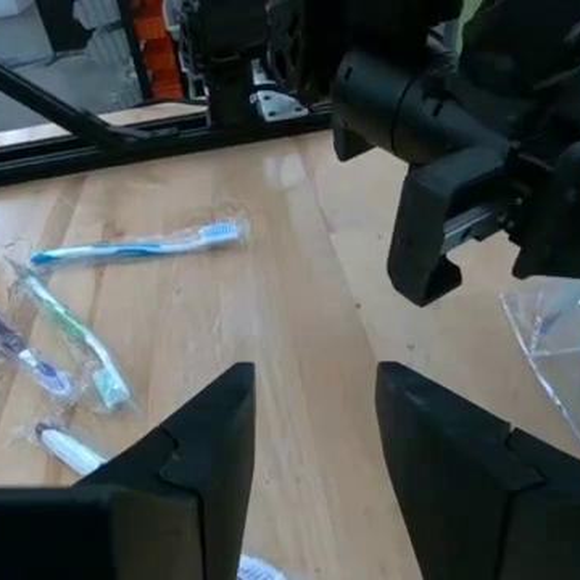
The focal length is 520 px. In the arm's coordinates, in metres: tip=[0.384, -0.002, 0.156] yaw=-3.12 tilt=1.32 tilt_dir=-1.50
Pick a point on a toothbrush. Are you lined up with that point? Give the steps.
Toothbrush: pixel (221, 232)
Where the gripper would land if lowered vertically: below the image
Gap right in the image ≈ -0.068 m
Gap up in the image ≈ 0.302 m
Image right, in the arm's axes = (cos(yaw), sin(yaw)) = (cos(-3.12), sin(-3.12)) = (-1.000, -0.022)
Image up, in the arm's axes = (-sin(yaw), cos(yaw)) = (0.022, -1.000)
Move = gap right × image right + gap up × image up = -0.068 × (-1.000, -0.022) + 0.302 × (0.022, -1.000) = (0.075, -0.301) m
Goal = tip + move = (0.384, -0.002) + (0.075, -0.301) = (0.459, -0.303) m
Distance to move = √(0.075² + (-0.301)²) = 0.310 m
Lined up (within 0.02 m)? 0.310 ≥ 0.02, so no
